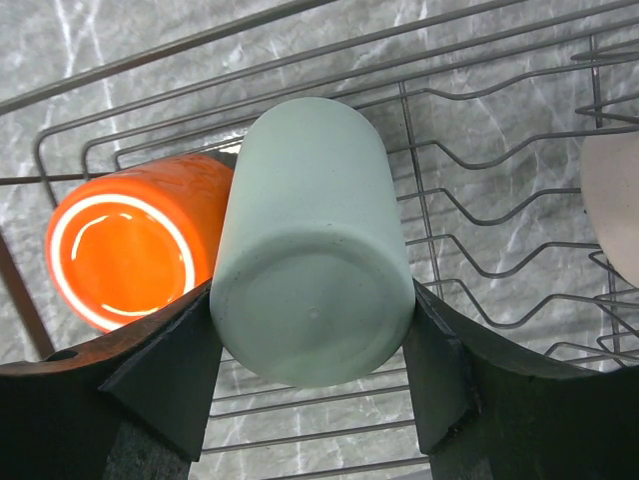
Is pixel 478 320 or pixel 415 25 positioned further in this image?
pixel 478 320

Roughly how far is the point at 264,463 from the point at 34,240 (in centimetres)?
26.3

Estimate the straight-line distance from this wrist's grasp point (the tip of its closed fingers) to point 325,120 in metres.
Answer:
0.07

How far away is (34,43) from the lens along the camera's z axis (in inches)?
10.52

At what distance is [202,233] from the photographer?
7.05 inches

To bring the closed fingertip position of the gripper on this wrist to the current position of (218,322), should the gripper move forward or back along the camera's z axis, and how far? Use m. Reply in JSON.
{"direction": "back", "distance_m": 0.031}

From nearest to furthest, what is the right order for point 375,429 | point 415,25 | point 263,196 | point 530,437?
1. point 530,437
2. point 263,196
3. point 415,25
4. point 375,429

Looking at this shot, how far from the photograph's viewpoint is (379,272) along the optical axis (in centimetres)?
11.0

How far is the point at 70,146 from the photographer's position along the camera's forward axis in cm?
28.3

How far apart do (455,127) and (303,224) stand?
191mm

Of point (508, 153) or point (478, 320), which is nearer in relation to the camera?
point (508, 153)

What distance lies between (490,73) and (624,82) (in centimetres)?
8.3

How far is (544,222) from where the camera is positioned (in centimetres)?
26.9

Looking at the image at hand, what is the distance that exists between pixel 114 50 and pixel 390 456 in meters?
0.37

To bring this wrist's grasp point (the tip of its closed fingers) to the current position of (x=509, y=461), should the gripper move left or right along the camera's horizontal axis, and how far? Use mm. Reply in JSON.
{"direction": "right", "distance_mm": 35}

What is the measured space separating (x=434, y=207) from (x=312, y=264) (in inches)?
7.25

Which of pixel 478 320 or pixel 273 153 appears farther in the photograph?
pixel 478 320

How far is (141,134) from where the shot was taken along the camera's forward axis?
0.908 ft

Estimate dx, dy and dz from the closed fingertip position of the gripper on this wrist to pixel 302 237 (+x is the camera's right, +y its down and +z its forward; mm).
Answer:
(-1, -19, -43)

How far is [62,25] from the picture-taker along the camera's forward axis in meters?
0.26

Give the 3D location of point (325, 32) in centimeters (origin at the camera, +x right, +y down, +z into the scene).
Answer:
(-0.1, -13.2, 25.1)

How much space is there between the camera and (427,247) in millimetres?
280

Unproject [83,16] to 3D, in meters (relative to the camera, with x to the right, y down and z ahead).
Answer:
(-0.164, -0.149, 0.260)

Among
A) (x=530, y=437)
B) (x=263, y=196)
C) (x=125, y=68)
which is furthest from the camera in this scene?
(x=125, y=68)

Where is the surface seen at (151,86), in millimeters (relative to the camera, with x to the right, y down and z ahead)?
(-121, -104, 268)

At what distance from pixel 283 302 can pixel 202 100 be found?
205 mm

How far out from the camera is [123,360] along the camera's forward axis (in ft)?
0.25
